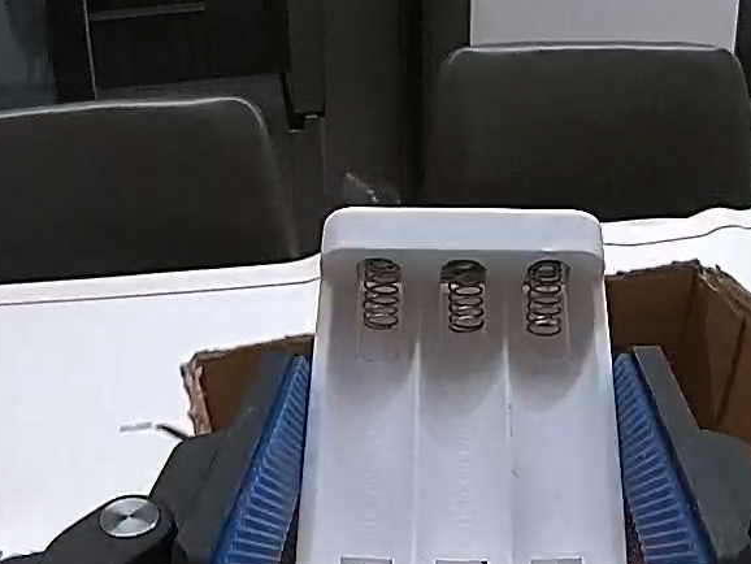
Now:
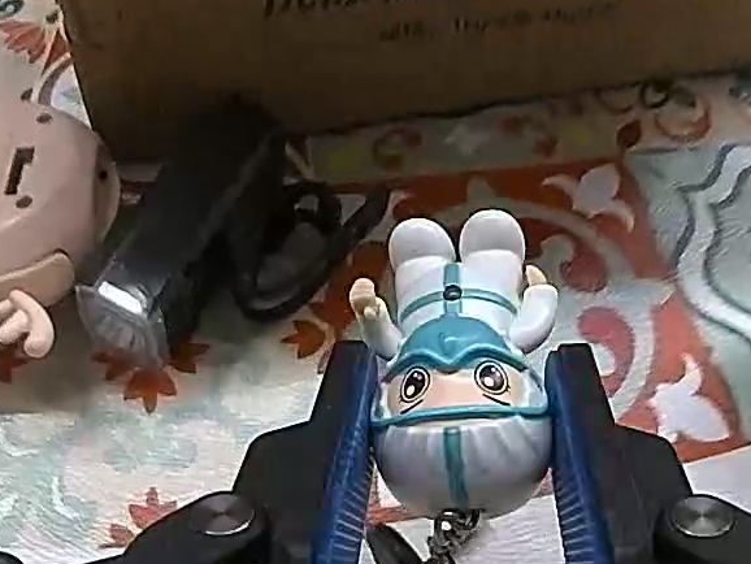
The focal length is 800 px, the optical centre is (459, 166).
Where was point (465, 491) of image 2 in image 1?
out of view
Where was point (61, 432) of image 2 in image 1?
out of view
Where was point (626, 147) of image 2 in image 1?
out of view
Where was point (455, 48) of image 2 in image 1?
out of view
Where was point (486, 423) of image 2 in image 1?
out of view
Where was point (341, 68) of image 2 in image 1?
out of view
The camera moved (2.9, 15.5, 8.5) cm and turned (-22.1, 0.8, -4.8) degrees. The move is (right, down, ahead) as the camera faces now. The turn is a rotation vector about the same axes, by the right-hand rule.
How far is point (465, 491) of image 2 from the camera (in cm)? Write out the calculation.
Match in image 1: out of view, so can't triangulate
Estimated depth ~ 9.9 cm
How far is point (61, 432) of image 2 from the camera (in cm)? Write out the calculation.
Match in image 1: out of view, so can't triangulate
Estimated depth ~ 16.3 cm
